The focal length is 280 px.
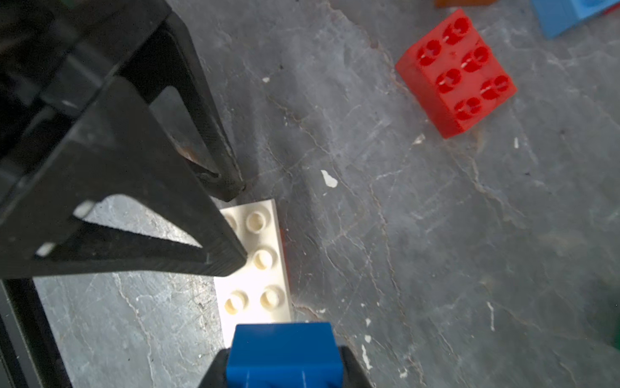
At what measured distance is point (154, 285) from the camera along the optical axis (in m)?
0.159

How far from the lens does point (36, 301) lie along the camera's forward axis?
0.157 m

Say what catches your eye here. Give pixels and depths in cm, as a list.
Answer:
- red square brick (455, 74): 14.7 cm
- glossy blue square brick (283, 368): 7.5 cm

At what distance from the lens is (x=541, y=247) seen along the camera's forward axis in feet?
0.561

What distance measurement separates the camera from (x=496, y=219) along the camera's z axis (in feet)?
0.556

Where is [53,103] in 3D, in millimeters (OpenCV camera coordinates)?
(-61, -20, 62)

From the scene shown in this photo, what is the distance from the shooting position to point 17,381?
0.500 ft

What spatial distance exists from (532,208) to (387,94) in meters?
0.100

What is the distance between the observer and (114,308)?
0.157m

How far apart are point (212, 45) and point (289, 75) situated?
47 millimetres

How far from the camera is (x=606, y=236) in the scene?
173 mm

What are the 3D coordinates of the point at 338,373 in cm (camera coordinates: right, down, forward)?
(0.7, 4.6, 7.7)

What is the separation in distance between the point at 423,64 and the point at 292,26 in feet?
0.241

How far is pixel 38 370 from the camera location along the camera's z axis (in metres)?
0.153

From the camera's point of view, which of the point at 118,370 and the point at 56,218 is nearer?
the point at 56,218

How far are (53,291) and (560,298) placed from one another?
29.5cm

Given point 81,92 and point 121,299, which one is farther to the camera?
point 121,299
